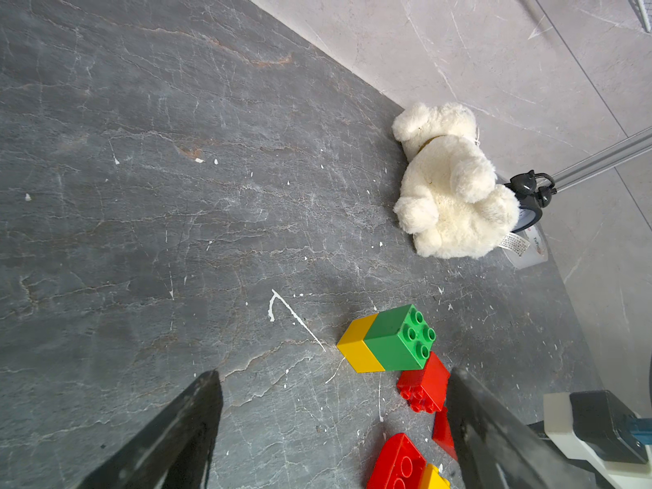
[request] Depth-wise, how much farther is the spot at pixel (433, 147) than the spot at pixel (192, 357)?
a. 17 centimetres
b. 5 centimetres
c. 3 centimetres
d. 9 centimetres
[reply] a
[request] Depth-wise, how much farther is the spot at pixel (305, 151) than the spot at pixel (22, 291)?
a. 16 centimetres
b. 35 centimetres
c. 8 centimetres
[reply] a
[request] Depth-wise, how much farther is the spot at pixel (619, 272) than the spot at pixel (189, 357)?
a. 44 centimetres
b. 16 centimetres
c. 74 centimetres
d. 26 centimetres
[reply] a
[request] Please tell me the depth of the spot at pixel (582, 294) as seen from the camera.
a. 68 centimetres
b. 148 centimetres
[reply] a
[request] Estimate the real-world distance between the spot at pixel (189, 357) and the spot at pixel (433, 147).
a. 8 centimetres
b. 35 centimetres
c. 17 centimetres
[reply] b
